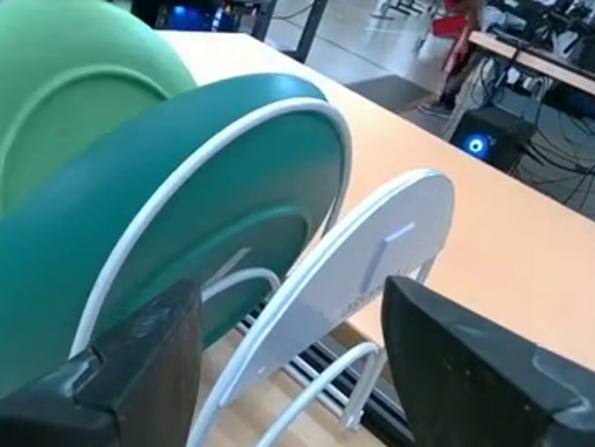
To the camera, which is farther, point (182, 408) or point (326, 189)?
point (326, 189)

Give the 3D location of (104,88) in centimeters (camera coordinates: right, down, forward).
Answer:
(-11.1, -7.8, 30.0)

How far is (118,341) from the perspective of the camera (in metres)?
0.07

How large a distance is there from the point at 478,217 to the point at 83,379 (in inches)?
33.71

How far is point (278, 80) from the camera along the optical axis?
0.23 meters

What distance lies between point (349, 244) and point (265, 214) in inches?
3.13

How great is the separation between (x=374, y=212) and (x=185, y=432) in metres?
0.11

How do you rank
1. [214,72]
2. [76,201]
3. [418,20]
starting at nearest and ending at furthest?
[76,201] < [214,72] < [418,20]

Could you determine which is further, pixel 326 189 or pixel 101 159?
pixel 326 189

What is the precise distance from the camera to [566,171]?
302.4 centimetres

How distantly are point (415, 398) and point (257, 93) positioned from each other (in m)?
0.15

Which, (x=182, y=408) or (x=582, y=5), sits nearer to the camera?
(x=182, y=408)

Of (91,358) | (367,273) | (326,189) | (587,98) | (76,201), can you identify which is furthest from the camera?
(587,98)

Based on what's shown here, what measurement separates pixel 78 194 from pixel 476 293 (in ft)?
1.86

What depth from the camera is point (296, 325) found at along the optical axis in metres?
0.17

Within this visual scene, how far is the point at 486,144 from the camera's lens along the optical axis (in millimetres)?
2442

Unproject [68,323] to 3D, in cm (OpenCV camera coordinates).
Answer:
(-8.2, 3.6, 18.6)

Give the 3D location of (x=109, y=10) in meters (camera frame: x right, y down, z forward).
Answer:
(-0.114, -0.129, 0.314)

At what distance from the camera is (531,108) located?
9.113ft

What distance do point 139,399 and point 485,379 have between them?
0.04 meters

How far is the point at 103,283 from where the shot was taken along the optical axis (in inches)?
7.24

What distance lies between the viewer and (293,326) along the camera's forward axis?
169 mm

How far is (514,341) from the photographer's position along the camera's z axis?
80 mm
